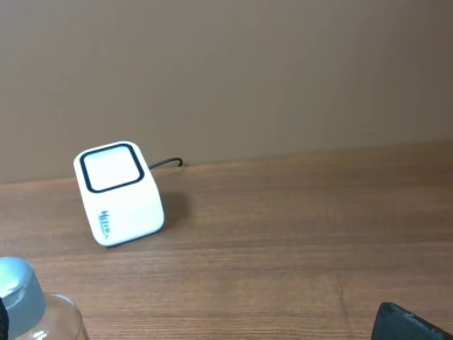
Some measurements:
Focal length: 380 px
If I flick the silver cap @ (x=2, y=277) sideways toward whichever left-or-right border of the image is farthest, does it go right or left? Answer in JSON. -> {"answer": "right"}
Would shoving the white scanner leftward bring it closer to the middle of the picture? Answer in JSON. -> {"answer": "no"}
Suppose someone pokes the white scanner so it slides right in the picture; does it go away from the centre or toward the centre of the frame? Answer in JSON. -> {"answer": "toward the centre"}
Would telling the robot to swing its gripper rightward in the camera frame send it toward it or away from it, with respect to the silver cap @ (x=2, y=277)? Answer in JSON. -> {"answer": "away from it"}
